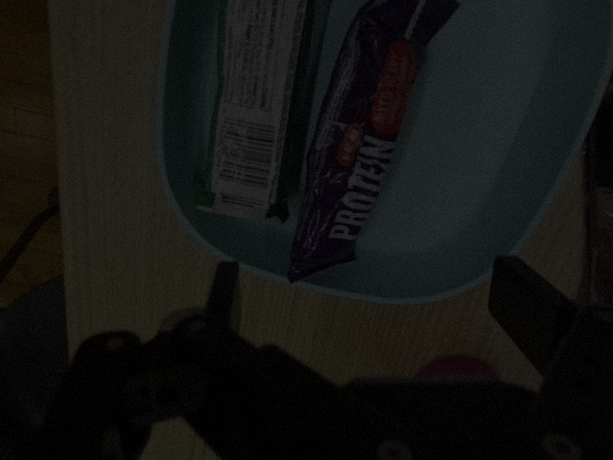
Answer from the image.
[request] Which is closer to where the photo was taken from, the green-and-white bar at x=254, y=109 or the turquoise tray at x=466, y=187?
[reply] green-and-white bar
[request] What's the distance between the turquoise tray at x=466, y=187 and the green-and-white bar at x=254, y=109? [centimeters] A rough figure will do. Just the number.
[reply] 12
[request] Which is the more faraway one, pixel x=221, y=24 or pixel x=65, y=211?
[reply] pixel x=65, y=211
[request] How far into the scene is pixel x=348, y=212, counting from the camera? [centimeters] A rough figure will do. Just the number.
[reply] 22
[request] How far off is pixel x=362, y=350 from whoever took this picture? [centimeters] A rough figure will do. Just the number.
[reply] 30
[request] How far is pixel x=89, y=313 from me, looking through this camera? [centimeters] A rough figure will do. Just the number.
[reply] 30
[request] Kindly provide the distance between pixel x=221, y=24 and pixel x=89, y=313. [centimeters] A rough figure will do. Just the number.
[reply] 21
